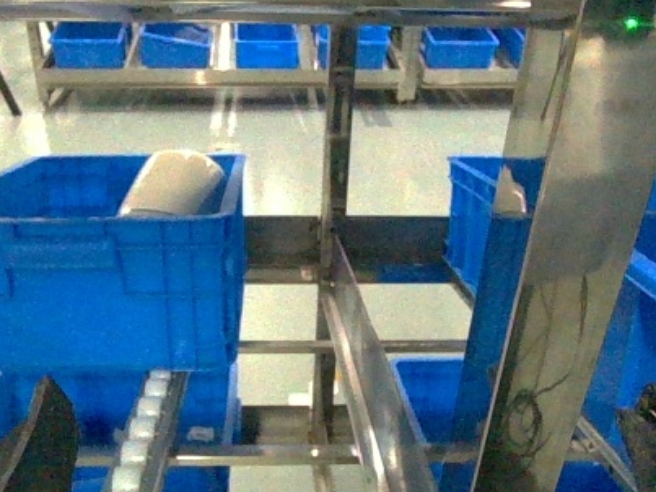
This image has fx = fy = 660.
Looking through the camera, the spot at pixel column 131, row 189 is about 0.994m away.
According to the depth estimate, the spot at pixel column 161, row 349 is 0.649m from the camera.
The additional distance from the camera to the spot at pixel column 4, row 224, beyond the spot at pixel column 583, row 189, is 0.371m.
